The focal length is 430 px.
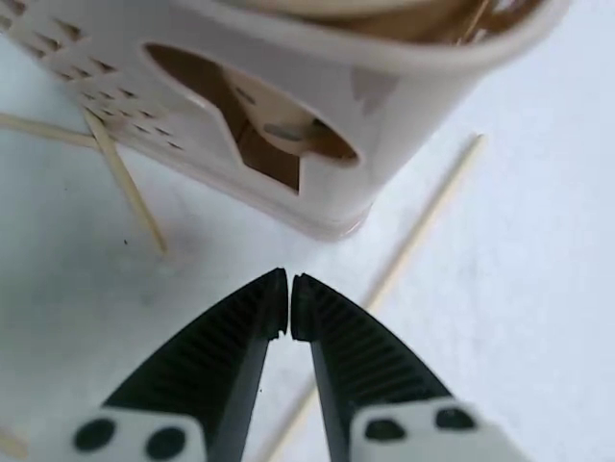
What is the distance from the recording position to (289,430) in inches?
7.55

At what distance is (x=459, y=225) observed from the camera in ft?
0.690

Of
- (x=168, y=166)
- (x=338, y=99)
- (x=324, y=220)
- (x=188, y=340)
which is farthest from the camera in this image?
(x=168, y=166)

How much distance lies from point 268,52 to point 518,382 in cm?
19.3

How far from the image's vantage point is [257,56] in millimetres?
65

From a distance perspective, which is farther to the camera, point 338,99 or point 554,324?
point 554,324

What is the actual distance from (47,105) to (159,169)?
0.216 ft

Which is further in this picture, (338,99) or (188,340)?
(188,340)

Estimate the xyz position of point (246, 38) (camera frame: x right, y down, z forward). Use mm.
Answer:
(-10, -27, 62)

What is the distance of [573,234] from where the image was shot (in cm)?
21.0

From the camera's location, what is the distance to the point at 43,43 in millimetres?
121

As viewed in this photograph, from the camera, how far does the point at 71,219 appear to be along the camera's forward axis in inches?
8.10

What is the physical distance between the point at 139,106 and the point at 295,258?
0.098 m

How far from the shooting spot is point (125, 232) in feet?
0.674

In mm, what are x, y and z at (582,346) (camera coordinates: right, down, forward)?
(124, 53, 202)

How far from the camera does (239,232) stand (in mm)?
207

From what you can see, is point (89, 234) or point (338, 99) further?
point (89, 234)

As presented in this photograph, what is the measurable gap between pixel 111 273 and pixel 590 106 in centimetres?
24.9

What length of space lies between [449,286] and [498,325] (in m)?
0.028

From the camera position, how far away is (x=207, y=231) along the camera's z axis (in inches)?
8.14

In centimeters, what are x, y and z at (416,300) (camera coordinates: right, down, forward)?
(4.7, 3.3, 20.4)

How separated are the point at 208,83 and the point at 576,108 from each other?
0.649 feet

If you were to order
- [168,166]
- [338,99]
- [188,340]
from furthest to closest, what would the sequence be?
1. [168,166]
2. [188,340]
3. [338,99]
